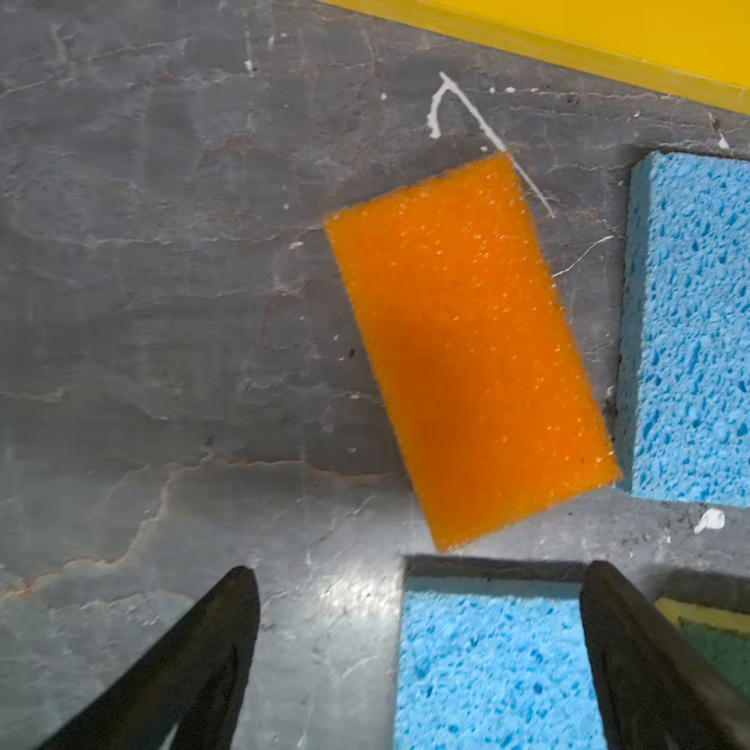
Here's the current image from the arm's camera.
(1) Tell me how much farther the gripper must advance to line up with the orange-topped sponge located at (471, 350). Roughly is fine.
Solution: Roughly 7 cm ahead of the tips.
(2) Could you tell me how far to the left or right the orange-topped sponge located at (471, 350) is from the fingers? Roughly is fine.
Solution: 2 cm to the right, roughly.
